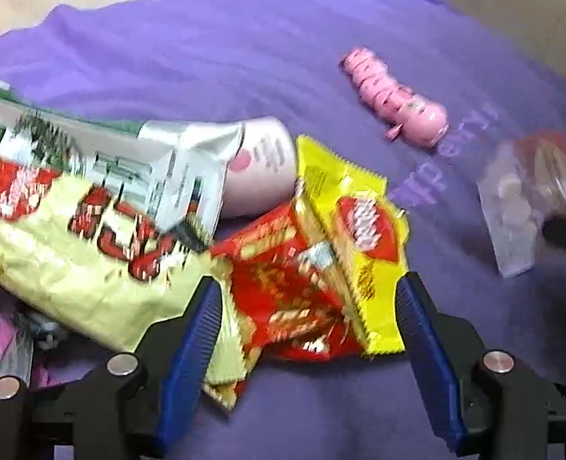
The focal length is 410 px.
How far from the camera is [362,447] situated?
14.9 cm

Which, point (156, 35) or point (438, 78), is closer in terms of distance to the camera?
point (156, 35)

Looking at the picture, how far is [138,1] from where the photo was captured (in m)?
0.404

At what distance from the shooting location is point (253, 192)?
0.207m

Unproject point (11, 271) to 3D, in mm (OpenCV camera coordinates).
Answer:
(-92, 16, 116)

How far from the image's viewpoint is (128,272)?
127 millimetres

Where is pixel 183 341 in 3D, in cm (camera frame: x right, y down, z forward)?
(-2.3, 2.6, 9.1)

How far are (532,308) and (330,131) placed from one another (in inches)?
7.35

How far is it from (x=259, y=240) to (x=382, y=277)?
2.20 inches

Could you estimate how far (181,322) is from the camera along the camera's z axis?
0.320 ft

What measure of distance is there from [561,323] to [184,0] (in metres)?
0.493

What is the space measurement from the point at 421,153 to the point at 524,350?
173 millimetres

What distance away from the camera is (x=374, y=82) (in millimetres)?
335

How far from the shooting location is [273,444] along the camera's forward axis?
145 mm

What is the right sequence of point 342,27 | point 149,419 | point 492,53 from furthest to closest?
point 492,53
point 342,27
point 149,419

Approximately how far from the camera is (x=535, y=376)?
2.66 inches

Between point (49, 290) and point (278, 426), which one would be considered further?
point (278, 426)
